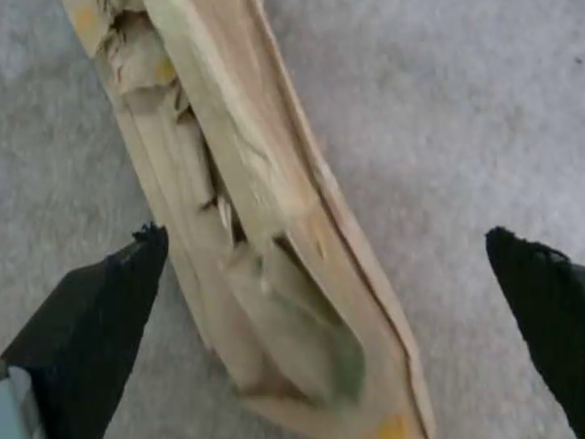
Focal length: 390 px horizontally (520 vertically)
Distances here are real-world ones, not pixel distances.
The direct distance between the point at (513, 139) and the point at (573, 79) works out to 4cm.
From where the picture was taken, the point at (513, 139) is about 17cm away.
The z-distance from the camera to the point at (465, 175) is 17cm.
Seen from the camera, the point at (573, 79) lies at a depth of 18cm.
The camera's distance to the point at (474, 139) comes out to 17cm.
